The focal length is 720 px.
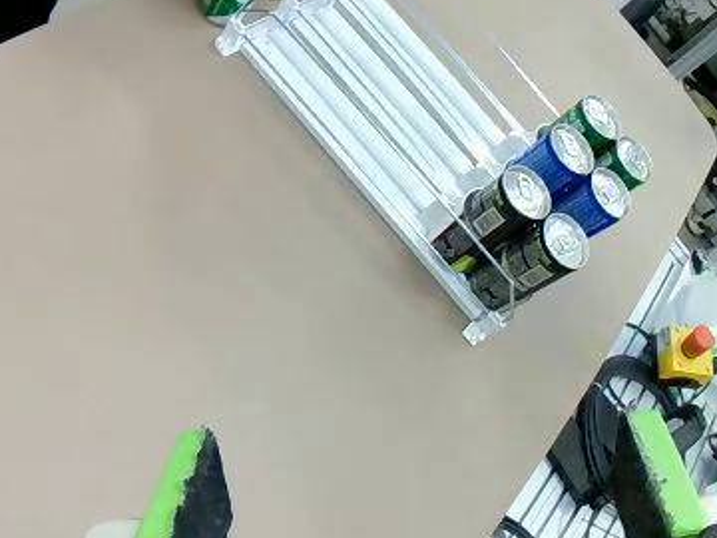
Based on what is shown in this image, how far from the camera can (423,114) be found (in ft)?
2.458

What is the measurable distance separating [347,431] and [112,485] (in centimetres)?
19.4

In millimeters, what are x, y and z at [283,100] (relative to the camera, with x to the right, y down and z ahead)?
(-71, -159, 671)

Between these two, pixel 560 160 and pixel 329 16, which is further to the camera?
pixel 329 16

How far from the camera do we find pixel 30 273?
1.632ft

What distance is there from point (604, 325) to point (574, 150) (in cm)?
23.7

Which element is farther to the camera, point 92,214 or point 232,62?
point 232,62

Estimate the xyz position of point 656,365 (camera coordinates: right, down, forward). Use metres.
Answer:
(0.435, 0.145, 0.993)

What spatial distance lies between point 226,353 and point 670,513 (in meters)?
0.474

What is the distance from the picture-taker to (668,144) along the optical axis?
998 millimetres

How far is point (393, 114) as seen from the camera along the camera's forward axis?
2.384 ft

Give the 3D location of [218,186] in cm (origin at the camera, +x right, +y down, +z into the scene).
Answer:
(-12.0, -7.0, 60.4)

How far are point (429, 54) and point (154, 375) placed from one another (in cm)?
48.5

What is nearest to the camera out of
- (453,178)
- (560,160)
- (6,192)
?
(6,192)

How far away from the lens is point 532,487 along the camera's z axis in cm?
82.1

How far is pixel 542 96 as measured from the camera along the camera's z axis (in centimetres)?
87.8

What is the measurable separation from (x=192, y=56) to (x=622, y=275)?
1.781ft

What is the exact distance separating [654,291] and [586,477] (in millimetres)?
359

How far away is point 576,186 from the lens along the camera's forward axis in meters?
0.639

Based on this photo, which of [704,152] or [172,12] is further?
[704,152]

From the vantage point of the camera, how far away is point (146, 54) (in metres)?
0.618

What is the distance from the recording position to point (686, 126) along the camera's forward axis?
105.2cm

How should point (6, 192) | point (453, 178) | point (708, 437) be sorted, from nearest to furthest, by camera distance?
point (6, 192) → point (453, 178) → point (708, 437)
